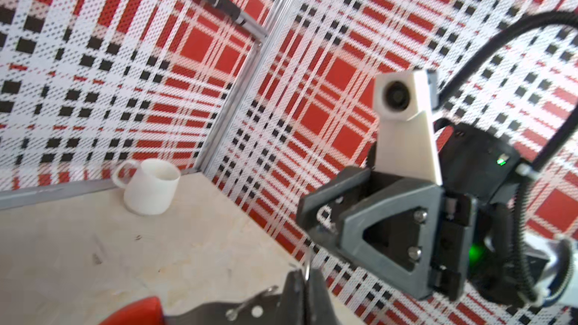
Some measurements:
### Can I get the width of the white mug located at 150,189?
I'd say 14.8 cm.

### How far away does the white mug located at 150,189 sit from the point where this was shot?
Roughly 52.7 cm.

